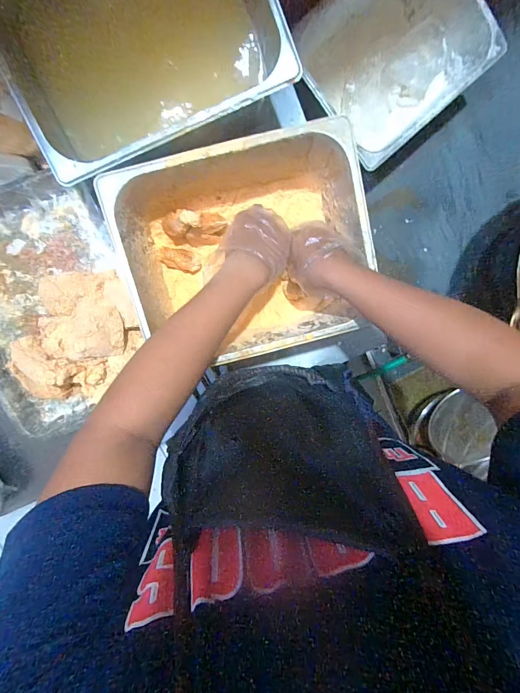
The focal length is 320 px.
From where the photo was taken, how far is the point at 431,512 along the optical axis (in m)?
0.208

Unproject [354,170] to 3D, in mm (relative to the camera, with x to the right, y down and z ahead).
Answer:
(121, -223, 405)

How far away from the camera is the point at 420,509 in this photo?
8.32 inches

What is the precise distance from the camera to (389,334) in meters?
0.395

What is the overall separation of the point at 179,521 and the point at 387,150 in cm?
67.8

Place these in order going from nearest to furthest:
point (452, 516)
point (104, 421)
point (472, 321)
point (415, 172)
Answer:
point (452, 516) < point (104, 421) < point (472, 321) < point (415, 172)

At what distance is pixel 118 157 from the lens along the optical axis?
38.7 centimetres

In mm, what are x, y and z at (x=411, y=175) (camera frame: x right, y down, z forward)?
(357, -405, 753)

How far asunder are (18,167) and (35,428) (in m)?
0.422

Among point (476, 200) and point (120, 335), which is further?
point (476, 200)

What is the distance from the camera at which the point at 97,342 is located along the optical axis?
0.490 meters

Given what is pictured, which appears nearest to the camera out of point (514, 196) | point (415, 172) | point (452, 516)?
point (452, 516)

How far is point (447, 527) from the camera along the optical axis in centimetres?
19.7

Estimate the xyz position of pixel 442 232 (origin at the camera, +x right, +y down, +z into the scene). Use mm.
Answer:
(435, -271, 759)

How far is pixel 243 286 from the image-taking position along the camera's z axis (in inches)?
15.72

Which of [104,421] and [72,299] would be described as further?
[72,299]

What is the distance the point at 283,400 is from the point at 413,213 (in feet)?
2.094

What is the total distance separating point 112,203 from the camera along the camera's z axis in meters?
0.395

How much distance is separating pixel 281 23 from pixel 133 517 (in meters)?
0.549

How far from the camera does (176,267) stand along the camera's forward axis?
1.741ft

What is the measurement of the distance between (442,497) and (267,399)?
226 millimetres

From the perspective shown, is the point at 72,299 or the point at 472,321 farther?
the point at 72,299

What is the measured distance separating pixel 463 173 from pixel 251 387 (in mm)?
696
